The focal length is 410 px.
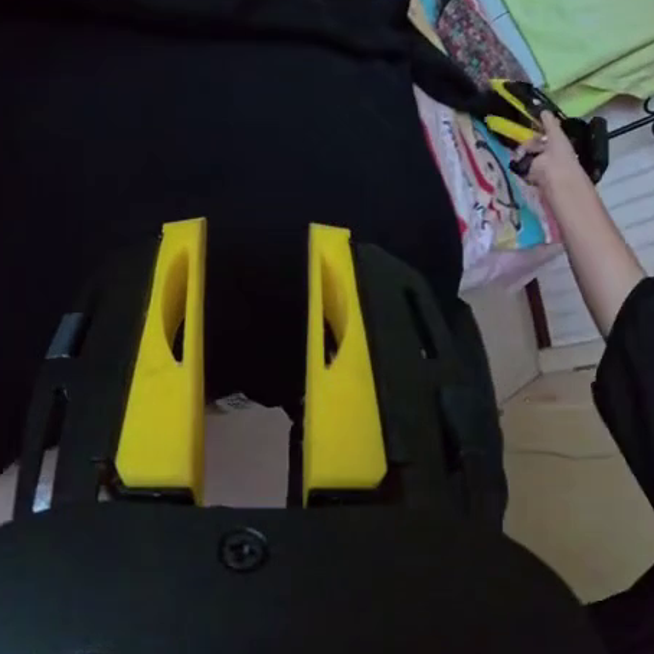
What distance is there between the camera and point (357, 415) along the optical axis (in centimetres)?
7.8

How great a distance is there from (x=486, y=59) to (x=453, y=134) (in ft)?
1.149

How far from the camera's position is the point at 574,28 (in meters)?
1.418

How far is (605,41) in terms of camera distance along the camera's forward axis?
136.1 cm

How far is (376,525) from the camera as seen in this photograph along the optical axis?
0.191 ft

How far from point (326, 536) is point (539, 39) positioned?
2.308 metres

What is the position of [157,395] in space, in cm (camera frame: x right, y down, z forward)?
(-3.2, 1.4, 7.4)

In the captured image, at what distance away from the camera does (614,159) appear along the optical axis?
6.052 ft

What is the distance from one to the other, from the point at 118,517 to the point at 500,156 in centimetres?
75.7

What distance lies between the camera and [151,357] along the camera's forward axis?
78 mm

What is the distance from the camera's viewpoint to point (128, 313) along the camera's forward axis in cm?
8.4

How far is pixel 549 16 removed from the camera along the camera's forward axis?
4.799 feet

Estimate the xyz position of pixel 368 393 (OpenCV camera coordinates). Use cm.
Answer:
(0.8, 1.3, 8.1)

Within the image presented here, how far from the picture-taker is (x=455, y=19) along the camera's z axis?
0.631 metres

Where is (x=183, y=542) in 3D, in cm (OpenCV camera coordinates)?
(-1.9, 3.1, 5.2)

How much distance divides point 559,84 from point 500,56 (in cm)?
126.6
